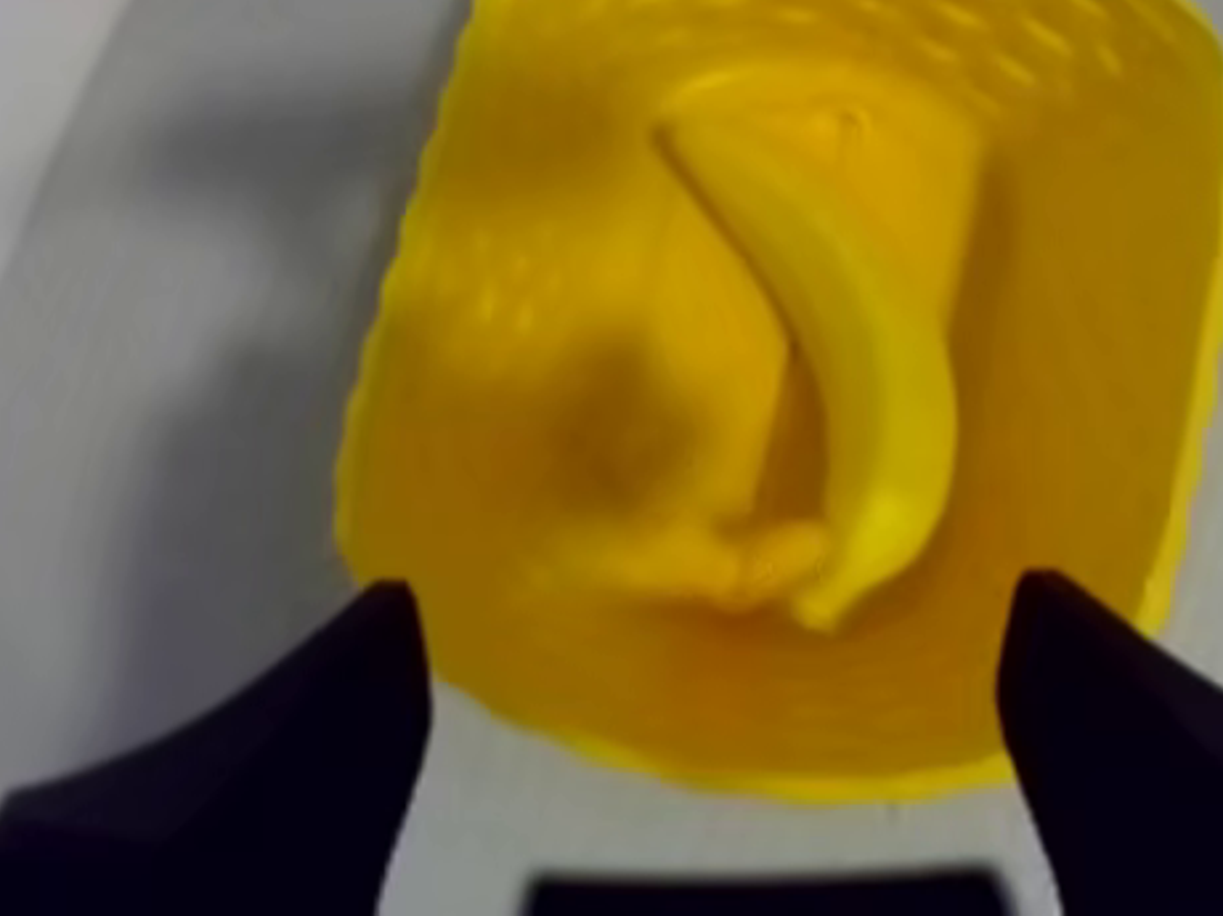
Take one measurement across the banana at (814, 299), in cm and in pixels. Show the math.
True size ≈ 14.1 cm
Edges: (782, 145), (875, 584)
Apparent size = sqrt((875 - 782)^2 + (584 - 145)^2) = 449 px
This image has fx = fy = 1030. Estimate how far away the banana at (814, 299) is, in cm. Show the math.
Distance from the camera = focal length * true size / apparent size = 1030 * 14.1 / 449 = 32.3 cm
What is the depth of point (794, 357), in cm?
31.9
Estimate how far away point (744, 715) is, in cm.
23.0
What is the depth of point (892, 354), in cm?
31.0
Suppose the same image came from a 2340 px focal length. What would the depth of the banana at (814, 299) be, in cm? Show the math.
Distance from the camera = focal length * true size / apparent size = 2340 * 14.1 / 449 = 73.5 cm
